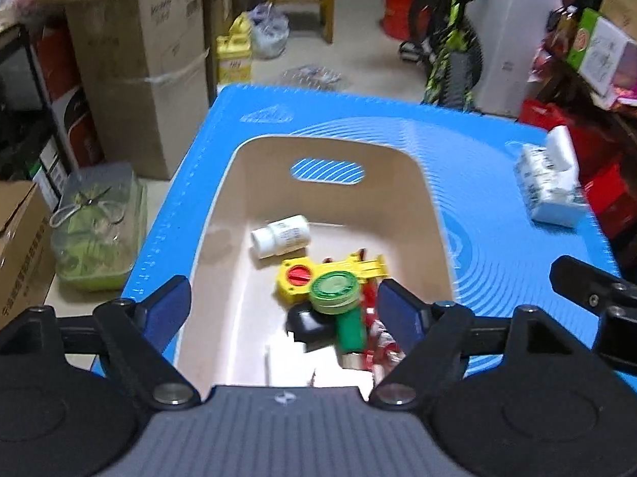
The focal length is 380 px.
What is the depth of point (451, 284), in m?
0.275
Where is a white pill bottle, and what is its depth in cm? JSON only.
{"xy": [281, 236], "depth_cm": 41.9}
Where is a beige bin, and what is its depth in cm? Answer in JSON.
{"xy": [427, 197], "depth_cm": 35.3}
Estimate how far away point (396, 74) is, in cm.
178.9
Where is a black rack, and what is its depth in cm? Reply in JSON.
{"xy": [14, 146], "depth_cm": 80.2}
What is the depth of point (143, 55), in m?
0.877
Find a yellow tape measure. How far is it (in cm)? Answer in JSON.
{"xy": [305, 276], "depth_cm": 38.2}
